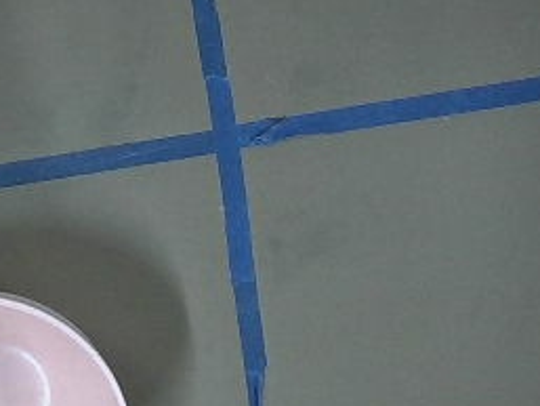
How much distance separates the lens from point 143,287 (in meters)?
0.410

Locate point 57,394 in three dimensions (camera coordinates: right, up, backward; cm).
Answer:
(-8.9, -8.0, -40.2)

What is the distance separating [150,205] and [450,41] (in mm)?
139

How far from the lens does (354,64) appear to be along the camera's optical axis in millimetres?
404

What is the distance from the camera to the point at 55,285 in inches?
15.95

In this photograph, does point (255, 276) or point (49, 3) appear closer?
point (49, 3)

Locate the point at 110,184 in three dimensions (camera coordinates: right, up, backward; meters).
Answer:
(-0.066, 0.008, -0.399)

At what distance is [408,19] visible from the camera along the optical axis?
0.404 metres

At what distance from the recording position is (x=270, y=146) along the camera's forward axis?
405 mm

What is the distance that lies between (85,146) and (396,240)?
0.446 ft

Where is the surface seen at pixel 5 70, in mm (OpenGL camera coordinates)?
(-106, 54, -384)

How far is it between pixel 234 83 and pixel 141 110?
3.9 cm

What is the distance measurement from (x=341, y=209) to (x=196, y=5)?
0.103 metres

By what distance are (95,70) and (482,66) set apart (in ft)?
0.515

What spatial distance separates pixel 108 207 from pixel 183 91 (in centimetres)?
5.7

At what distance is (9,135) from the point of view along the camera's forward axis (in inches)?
15.32

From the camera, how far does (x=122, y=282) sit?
1.340 feet

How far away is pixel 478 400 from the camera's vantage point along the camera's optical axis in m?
0.438

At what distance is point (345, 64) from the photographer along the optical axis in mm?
403

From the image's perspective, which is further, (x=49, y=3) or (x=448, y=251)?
(x=448, y=251)
